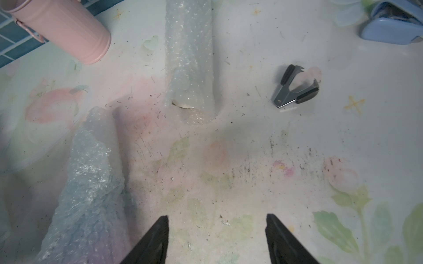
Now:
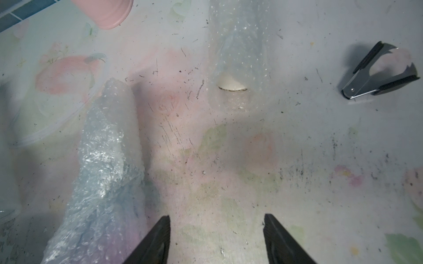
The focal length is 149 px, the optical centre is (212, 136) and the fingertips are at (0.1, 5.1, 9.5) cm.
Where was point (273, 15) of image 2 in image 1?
[221, 47]
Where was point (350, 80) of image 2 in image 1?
[277, 94]
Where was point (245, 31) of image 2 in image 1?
[188, 66]
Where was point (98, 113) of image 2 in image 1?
[87, 135]
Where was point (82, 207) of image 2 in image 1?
[72, 212]
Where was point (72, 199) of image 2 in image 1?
[60, 209]
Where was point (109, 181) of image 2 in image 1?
[96, 189]
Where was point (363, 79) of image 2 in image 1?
[285, 92]
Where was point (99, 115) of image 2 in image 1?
[88, 136]
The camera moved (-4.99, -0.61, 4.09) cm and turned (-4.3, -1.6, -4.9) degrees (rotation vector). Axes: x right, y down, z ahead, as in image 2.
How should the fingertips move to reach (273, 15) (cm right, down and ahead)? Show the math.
Match in image 1: (221, 47)
Lens distortion: small
Corrected for the turn = (221, 47) rotated by (4.3, 1.6, 4.9) degrees = (234, 32)
Disparity in x = 234 − 273 = -39 px
Pixels from centre = 234 − 212 = 22 px
Depth = (focal length × move right − pixels from centre × move ahead) / disparity = (149 × (-4.99) − 22 × 4.09) / (-39) = (-743.51 − 89.98) / (-39) = -833.49 / (-39) = 21.4 cm
Right of the camera ≈ 8.6 cm
Down from the camera ≈ -16.3 cm
Offset = (right, down, depth) − fingertips = (8.6, -16.3, 21.4) − (0.1, 5.1, 9.5) = (8.5, -21.4, 11.9) cm
Between the fingers? no
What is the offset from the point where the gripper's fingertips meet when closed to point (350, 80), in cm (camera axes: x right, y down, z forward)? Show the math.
Match in image 1: (277, 94)
Lens distortion: small
Corrected for the turn = (277, 94) rotated by (4.3, 1.6, 4.9) degrees = (288, 87)
Disparity in x = 288 − 350 = -62 px
Pixels from centre = 288 − 212 = 76 px
Depth = (focal length × move right − pixels from centre × move ahead) / disparity = (149 × (-4.99) − 76 × 4.09) / (-62) = (-743.51 − 310.84) / (-62) = -1054.35 / (-62) = 17.0 cm
Right of the camera ≈ 15.7 cm
Down from the camera ≈ -6.1 cm
Offset = (right, down, depth) − fingertips = (15.7, -6.1, 17.0) − (0.1, 5.1, 9.5) = (15.6, -11.2, 7.5) cm
Between the fingers? no
